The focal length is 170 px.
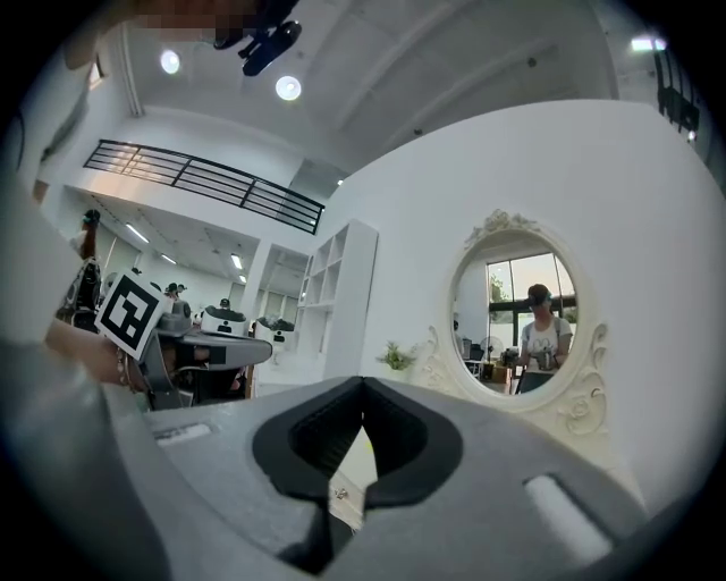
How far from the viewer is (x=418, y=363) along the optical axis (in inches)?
28.35

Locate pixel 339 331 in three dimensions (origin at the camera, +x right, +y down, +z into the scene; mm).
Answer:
(-153, 262, 1065)

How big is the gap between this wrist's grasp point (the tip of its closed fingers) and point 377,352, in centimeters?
93.8

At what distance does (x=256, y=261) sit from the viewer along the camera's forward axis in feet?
8.768

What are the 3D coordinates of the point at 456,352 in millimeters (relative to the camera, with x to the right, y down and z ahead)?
(362, 240, 598)

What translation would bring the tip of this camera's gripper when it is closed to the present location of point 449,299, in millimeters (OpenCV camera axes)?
(368, -19, 565)

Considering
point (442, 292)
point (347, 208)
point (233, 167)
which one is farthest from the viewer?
point (233, 167)

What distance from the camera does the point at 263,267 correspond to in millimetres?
2733

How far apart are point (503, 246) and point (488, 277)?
13.8 cm

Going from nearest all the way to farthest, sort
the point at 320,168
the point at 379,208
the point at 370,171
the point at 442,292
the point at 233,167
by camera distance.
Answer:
the point at 442,292, the point at 379,208, the point at 370,171, the point at 233,167, the point at 320,168

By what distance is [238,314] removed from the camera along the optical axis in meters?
1.929

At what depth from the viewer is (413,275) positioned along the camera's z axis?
90.8 centimetres

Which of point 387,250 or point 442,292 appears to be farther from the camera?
point 387,250

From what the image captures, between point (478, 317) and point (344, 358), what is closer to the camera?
point (478, 317)

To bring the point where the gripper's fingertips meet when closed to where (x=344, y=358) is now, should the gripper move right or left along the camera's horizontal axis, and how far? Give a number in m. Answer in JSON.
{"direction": "left", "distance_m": 0.118}

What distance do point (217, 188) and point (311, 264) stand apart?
2925mm

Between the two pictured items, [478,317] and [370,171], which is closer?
[478,317]

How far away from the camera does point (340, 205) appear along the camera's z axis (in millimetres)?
2543

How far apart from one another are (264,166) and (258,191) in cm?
87.2

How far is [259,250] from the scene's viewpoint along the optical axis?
2724 mm

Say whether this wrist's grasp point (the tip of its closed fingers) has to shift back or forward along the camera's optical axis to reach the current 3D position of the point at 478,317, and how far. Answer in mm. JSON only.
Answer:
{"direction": "forward", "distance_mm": 488}

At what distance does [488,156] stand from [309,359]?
2023 millimetres

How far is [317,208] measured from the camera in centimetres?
366.2

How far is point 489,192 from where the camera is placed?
616 mm

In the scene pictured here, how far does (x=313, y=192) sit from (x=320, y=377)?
4541mm

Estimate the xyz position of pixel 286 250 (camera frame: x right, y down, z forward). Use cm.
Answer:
(-150.8, -79.4, 312.0)

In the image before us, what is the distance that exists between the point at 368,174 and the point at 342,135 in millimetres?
2824
